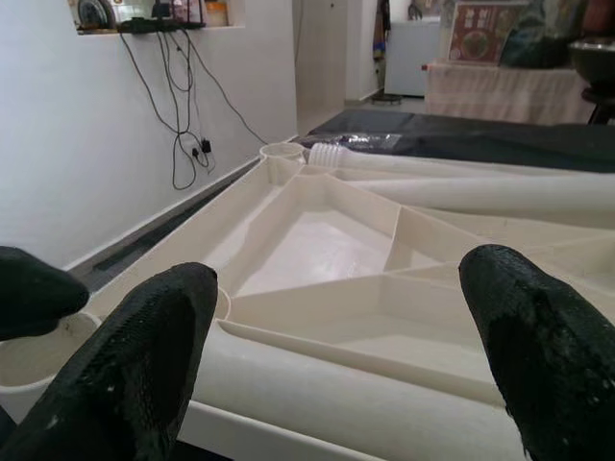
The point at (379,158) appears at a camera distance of 17 inches.
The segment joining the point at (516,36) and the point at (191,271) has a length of 59 inches.
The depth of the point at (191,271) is 4 inches.
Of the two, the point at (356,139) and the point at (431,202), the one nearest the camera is the point at (431,202).
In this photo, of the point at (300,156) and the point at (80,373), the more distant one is the point at (300,156).
